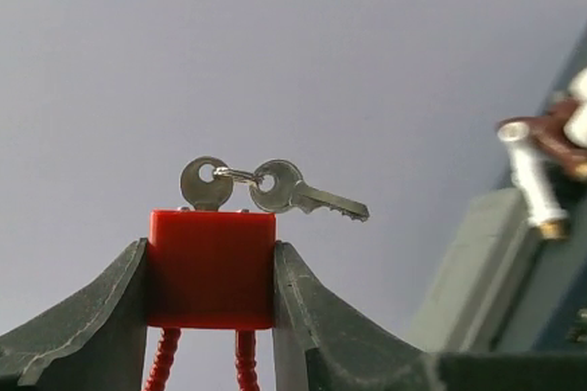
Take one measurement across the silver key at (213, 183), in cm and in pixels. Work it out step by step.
True size ≈ 1.4 cm
Edges: (181, 183), (233, 183)
Size in pixels = 233 - 181 = 52 px
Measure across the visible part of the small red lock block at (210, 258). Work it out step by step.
True size ≈ 2.9 cm
Edges: (209, 328), (212, 213)
Size in pixels = √((212 - 209)² + (328 - 213)²) = 115 px
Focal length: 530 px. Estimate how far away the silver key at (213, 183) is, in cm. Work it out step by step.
Distance = focal length · true size / size in pixels = 530 · 1.4 / 52 = 14.3 cm
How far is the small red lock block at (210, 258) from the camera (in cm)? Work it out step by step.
Distance = focal length · true size / size in pixels = 530 · 2.9 / 115 = 13.4 cm
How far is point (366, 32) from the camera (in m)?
0.68
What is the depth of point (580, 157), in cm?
44.7
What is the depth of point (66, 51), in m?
0.71
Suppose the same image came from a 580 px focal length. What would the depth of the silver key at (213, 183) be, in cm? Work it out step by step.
Distance = focal length · true size / size in pixels = 580 · 1.4 / 52 = 15.6 cm
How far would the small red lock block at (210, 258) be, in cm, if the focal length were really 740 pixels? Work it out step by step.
Distance = focal length · true size / size in pixels = 740 · 2.9 / 115 = 18.7 cm
